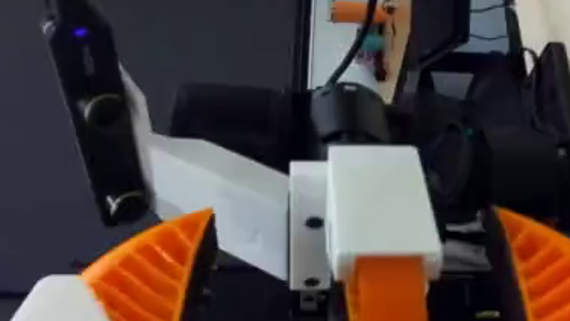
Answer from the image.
| the spot at pixel (196, 224) observed depth | 16cm |
| closer to camera (the spot at pixel (203, 41) vs the spot at pixel (232, 97)) | The spot at pixel (232, 97) |
| range to the spot at pixel (548, 73) | 37cm |
